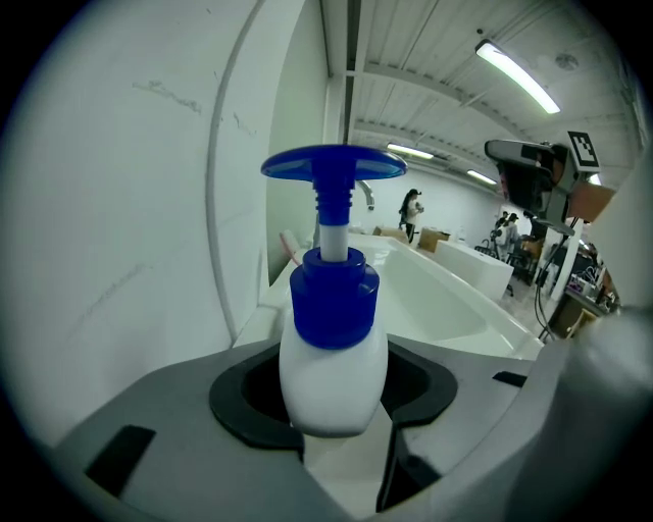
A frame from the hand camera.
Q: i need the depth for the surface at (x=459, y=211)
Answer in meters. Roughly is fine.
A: about 4.4 m
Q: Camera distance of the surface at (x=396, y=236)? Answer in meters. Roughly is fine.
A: about 2.6 m
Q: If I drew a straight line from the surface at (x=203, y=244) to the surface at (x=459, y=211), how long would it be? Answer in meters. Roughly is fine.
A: about 6.7 m
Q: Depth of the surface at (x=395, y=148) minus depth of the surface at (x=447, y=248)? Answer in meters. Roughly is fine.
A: about 0.6 m
